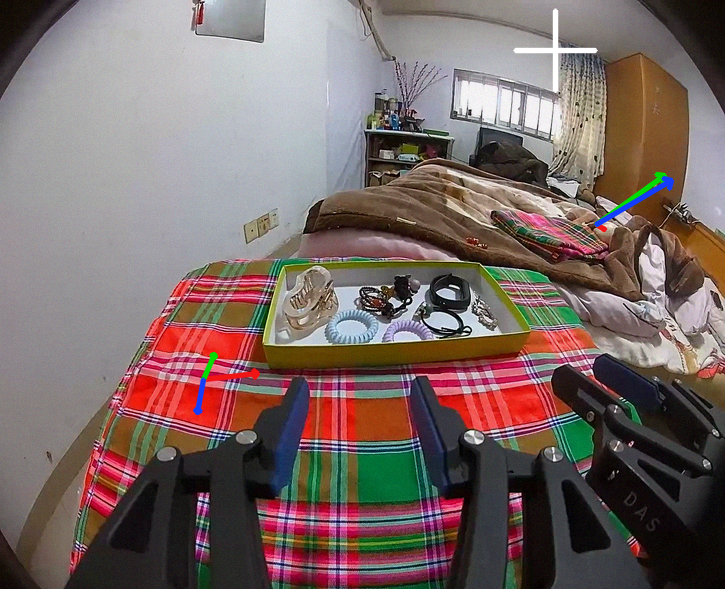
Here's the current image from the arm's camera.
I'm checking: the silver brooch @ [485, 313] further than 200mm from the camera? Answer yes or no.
Yes

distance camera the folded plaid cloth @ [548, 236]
601mm

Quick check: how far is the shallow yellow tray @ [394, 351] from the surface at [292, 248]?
1391mm

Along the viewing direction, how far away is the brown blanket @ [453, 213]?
671mm

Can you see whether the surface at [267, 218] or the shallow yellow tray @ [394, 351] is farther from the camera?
The surface at [267, 218]

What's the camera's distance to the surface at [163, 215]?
714mm

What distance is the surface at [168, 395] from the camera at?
215mm

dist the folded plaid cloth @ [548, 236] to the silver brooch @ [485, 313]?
489mm

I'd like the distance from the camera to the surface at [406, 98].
1982mm

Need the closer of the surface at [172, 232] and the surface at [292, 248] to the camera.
The surface at [172, 232]

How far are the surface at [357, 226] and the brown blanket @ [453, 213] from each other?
293mm

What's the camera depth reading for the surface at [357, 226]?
548mm

